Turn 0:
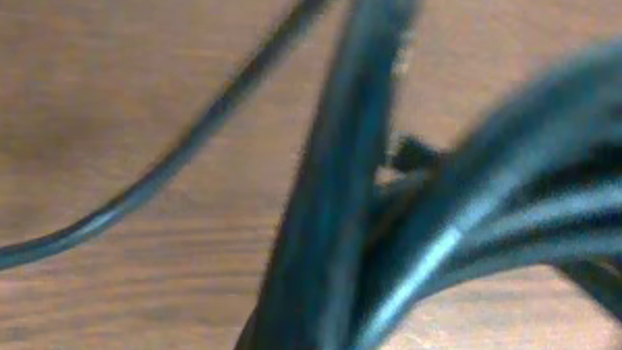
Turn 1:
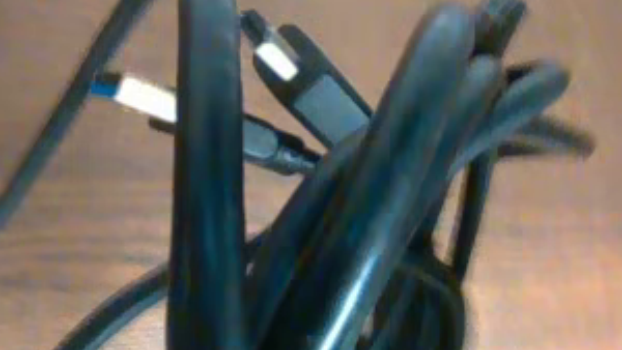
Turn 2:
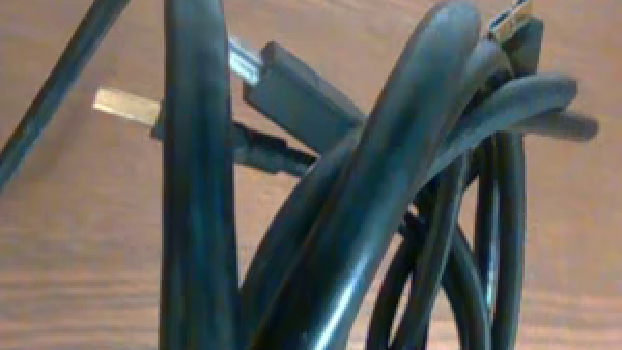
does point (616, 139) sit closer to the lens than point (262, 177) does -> no
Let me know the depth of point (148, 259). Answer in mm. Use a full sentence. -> Measured from the camera, point (148, 259) is 259 mm away.
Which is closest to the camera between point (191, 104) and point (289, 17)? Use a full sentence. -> Of point (191, 104) and point (289, 17), the camera is closer to point (191, 104).
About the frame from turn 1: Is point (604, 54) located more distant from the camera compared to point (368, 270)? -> yes
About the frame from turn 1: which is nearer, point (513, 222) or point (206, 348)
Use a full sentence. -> Comparing how far point (513, 222) and point (206, 348) are from the camera, the nearer is point (206, 348).
